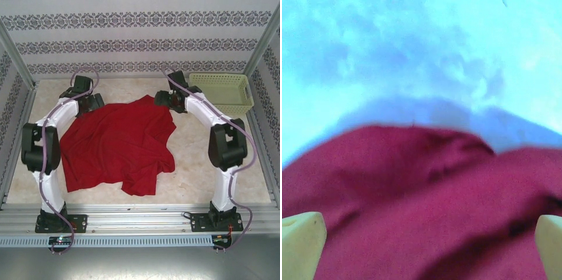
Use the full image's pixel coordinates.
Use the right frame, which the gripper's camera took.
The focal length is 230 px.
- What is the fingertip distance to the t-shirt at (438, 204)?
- 8.8cm
